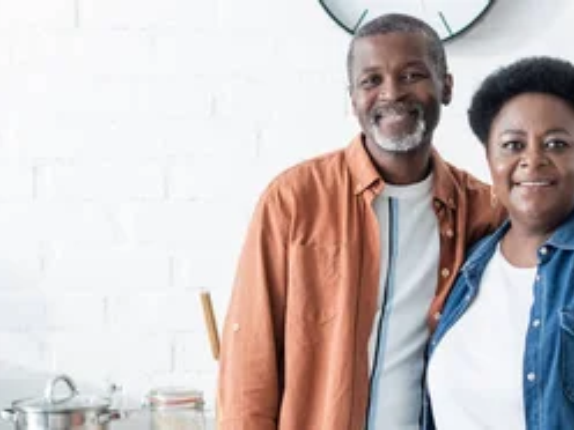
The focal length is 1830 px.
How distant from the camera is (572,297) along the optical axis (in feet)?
7.03

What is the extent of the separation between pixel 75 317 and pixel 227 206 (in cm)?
32

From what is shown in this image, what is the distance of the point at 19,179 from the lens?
3096 millimetres

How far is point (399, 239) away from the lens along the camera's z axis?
2.44 m

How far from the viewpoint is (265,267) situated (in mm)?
2437

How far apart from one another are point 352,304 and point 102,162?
0.82 metres

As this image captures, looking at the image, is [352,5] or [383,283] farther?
[352,5]

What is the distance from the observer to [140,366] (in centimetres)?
311

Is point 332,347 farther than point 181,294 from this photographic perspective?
No

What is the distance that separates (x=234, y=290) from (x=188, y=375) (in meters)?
0.67

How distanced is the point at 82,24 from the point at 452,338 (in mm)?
1091

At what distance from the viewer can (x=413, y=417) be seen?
2385 millimetres

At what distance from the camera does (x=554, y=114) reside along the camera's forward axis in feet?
7.22

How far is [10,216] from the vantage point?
3103mm

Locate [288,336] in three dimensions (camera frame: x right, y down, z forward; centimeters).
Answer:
(0, 16, 243)

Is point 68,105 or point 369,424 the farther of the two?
point 68,105

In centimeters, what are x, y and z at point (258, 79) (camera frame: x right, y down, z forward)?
(-5, -23, 306)

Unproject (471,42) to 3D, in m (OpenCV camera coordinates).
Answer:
(0.31, -0.29, 3.02)

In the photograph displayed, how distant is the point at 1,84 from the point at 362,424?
1027 mm

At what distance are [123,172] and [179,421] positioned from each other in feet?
1.48

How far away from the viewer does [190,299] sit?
3.10 metres
